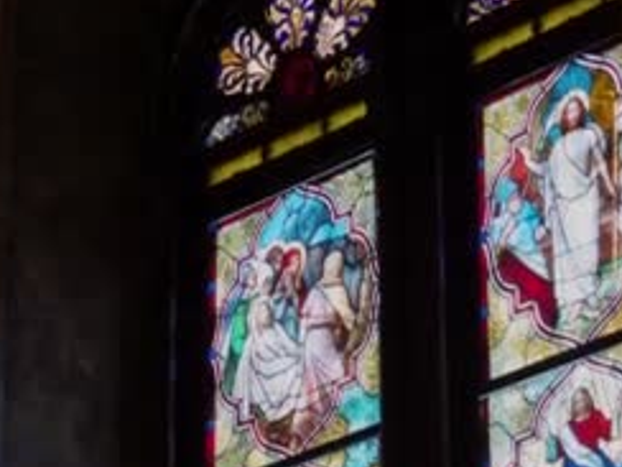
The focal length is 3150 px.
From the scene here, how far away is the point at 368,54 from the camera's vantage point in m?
10.8

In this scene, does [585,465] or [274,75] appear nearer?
[585,465]

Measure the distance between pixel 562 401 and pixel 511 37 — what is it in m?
1.36

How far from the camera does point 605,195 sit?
31.7ft

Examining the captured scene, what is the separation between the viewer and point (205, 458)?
432 inches

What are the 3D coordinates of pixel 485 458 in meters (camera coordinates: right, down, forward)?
(0.54, 0.70, 9.81)

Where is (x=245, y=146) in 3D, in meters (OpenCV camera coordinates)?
(-0.23, -0.31, 11.23)

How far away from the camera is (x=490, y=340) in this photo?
994cm

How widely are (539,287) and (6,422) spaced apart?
6.73 feet

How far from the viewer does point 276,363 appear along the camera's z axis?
35.3ft

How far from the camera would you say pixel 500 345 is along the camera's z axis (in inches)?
390

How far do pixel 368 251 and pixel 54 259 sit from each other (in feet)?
4.12

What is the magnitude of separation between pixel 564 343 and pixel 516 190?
63 cm

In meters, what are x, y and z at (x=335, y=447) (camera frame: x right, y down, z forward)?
(0.08, 0.70, 10.35)

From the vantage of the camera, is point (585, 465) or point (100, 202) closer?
point (585, 465)

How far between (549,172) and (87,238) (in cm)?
203

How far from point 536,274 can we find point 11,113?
2313 mm

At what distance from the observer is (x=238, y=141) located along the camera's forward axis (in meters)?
11.3

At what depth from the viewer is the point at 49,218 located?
36.6 feet

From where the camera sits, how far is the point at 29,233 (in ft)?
36.4
